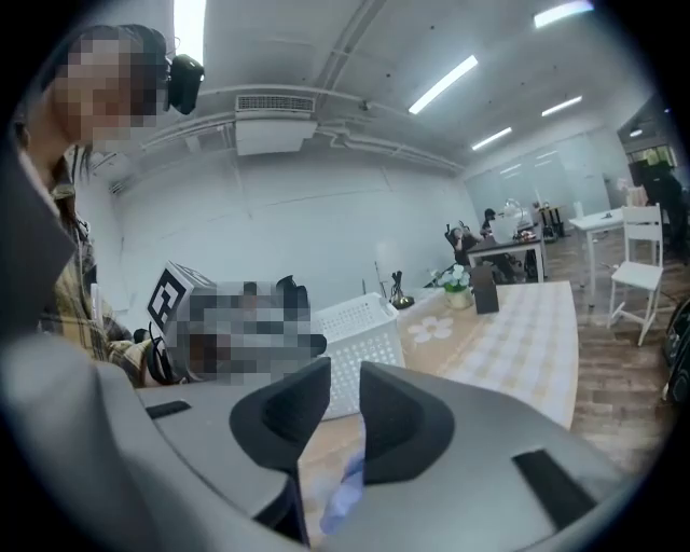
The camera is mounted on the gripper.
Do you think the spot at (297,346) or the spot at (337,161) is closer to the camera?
The spot at (297,346)
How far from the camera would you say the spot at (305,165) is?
Approximately 2.10 m
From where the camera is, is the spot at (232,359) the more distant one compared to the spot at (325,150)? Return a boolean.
False
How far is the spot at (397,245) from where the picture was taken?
Approximately 2.71 m
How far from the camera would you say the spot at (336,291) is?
Approximately 2.15 m
